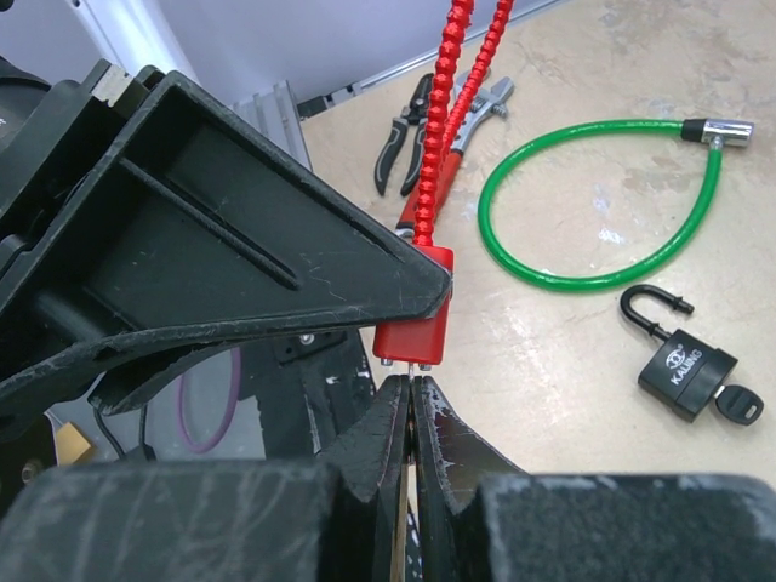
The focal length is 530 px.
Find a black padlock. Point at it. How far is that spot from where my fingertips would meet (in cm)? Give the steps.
Where the fingertips would meet: at (412, 391), depth ≈ 14.8 cm
Black padlock: at (683, 376), depth ≈ 38.4 cm
Forward = object depth - fingertip depth = 38.4 - 14.8 = 23.6 cm
Right of the fingertips ≈ 19.5 cm
Down from the fingertips ≈ 3.1 cm
Total distance = sqrt(forward^2 + right^2 + down^2) = sqrt(23.6^2 + 19.5^2 + 3.1^2) = 30.8 cm
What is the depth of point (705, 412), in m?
0.393
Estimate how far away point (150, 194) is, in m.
0.126
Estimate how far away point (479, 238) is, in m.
0.515
